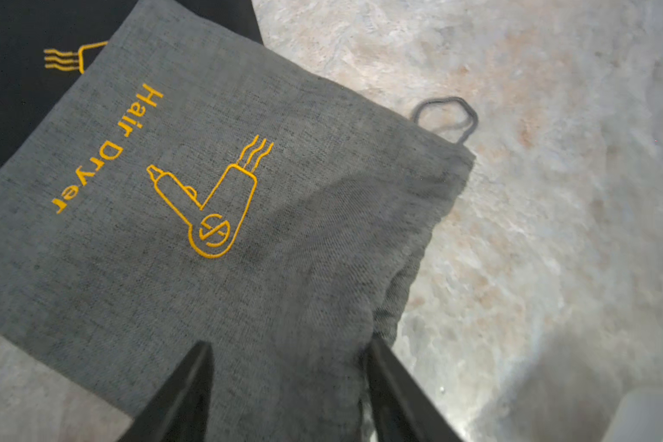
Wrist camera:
jaw tips to the grey pouch at (217, 202) forward along the gripper's axis: 85 mm
the grey pouch at (217, 202) left/right of gripper: Left
